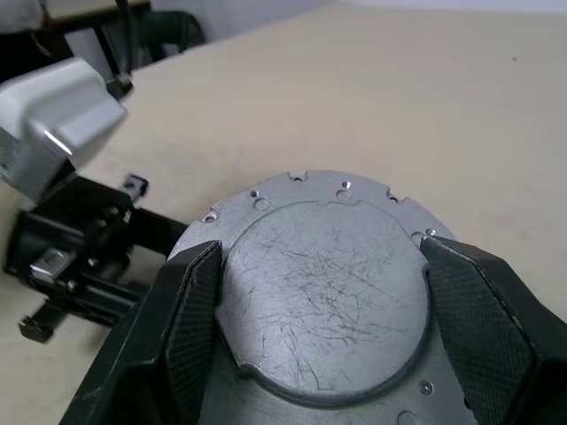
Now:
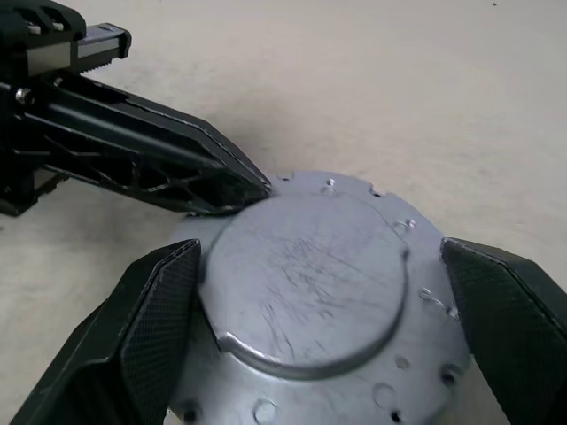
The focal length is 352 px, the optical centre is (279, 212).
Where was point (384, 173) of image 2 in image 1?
hidden
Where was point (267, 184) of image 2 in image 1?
moved
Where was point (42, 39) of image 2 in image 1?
moved
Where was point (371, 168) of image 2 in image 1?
hidden
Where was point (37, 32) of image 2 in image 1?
moved
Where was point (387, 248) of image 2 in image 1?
moved
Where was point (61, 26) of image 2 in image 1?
moved
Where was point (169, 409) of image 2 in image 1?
out of view
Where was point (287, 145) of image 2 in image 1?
hidden
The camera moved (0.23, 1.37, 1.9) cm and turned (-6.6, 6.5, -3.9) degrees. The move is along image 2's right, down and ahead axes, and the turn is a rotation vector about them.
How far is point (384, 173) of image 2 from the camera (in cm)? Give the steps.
Match in image 1: hidden, so can't triangulate
Estimated depth: about 18.3 cm
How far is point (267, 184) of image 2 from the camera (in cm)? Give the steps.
Match in image 1: it moved, so can't triangulate
Estimated depth: about 12.0 cm
